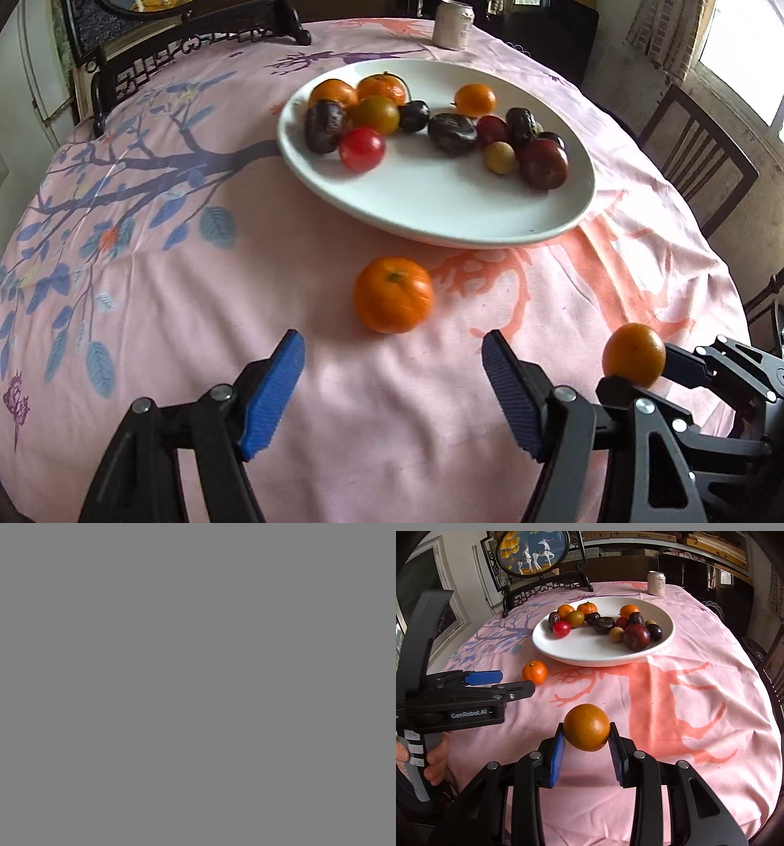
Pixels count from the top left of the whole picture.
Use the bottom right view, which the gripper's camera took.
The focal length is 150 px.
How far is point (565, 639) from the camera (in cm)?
26.1
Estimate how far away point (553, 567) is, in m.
0.45
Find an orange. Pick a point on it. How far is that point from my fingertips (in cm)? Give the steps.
Where the fingertips would meet: at (589, 730), depth ≈ 12.9 cm
Orange: at (587, 727), depth ≈ 10.1 cm
Forward = object depth − fingertip depth = 10.1 − 12.9 = -2.8 cm
Right of the fingertips ≈ -0.2 cm
Down from the fingertips ≈ -1.0 cm
Distance = √(forward² + right² + down²) = √((-2.8)² + (-0.2)² + (-1.0)²) = 3.0 cm
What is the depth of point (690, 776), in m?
0.05
